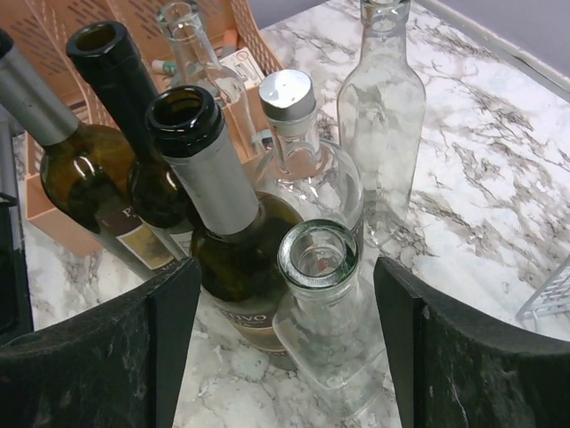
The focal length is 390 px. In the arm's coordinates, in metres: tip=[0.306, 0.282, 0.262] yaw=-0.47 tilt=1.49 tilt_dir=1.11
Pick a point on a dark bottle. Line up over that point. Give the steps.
Dark bottle: at (101, 49)
Where the gripper would land: (288, 265)
Error right in the image ≈ -0.079 m
Error up in the image ≈ 0.088 m
Image right, in the arm's axes = (cos(yaw), sin(yaw)) = (cos(-0.47), sin(-0.47)) = (0.892, -0.453)
Image up, in the arm's axes = (-sin(yaw), cos(yaw)) = (0.453, 0.892)
Move = error right × image right + error up × image up = -0.079 × (0.892, -0.453) + 0.088 × (0.453, 0.892) = (-0.031, 0.114) m
New position = tip + move = (0.306, 0.282) + (-0.031, 0.114) = (0.275, 0.396) m
Length of the move = √((-0.031)² + 0.114²) = 0.118 m
Lined up before moving (within 0.02 m)? 0.118 ≥ 0.02, so no
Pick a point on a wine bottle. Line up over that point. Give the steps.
Wine bottle: at (248, 218)
Where the gripper would land: (288, 265)
Error right in the image ≈ -0.023 m
Error up in the image ≈ 0.037 m
Image right, in the arm's axes = (cos(yaw), sin(yaw)) = (cos(-0.47), sin(-0.47)) = (0.892, -0.453)
Image up, in the arm's axes = (-sin(yaw), cos(yaw)) = (0.453, 0.892)
Move = error right × image right + error up × image up = -0.023 × (0.892, -0.453) + 0.037 × (0.453, 0.892) = (-0.004, 0.043) m
New position = tip + move = (0.306, 0.282) + (-0.004, 0.043) = (0.302, 0.325) m
Length of the move = √((-0.004)² + 0.043²) = 0.043 m
Lined up before moving (within 0.02 m)? 0.043 ≥ 0.02, so no
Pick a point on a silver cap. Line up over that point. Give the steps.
Silver cap: at (285, 89)
Where the gripper would land: (288, 265)
Error right in the image ≈ -0.006 m
Error up in the image ≈ 0.122 m
Image right, in the arm's axes = (cos(yaw), sin(yaw)) = (cos(-0.47), sin(-0.47)) = (0.892, -0.453)
Image up, in the arm's axes = (-sin(yaw), cos(yaw)) = (0.453, 0.892)
Move = error right × image right + error up × image up = -0.006 × (0.892, -0.453) + 0.122 × (0.453, 0.892) = (0.050, 0.112) m
New position = tip + move = (0.306, 0.282) + (0.050, 0.112) = (0.356, 0.394) m
Length of the move = √(0.050² + 0.112²) = 0.123 m
Lined up before moving (within 0.02 m)? 0.123 ≥ 0.02, so no
